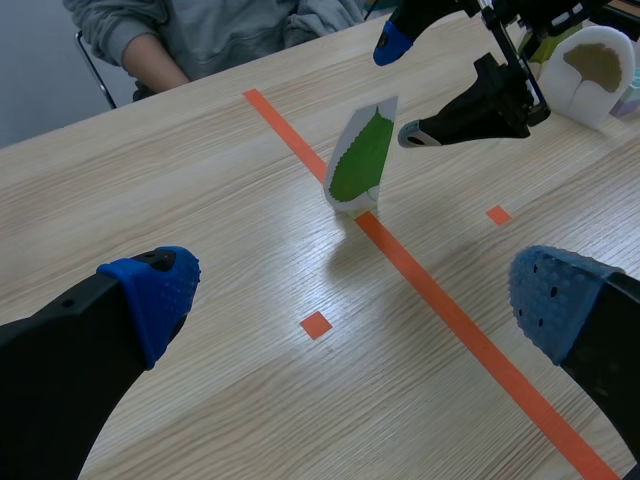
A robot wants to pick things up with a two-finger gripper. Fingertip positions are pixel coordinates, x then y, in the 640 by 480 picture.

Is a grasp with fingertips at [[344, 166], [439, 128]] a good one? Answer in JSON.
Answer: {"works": false, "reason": "slips"}

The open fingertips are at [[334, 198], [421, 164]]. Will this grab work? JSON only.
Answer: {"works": false, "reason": "misses"}

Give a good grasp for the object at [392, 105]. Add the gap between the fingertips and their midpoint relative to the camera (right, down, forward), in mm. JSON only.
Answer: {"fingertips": [[315, 151], [415, 122]], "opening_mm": 86, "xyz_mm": [34, -87, 306]}

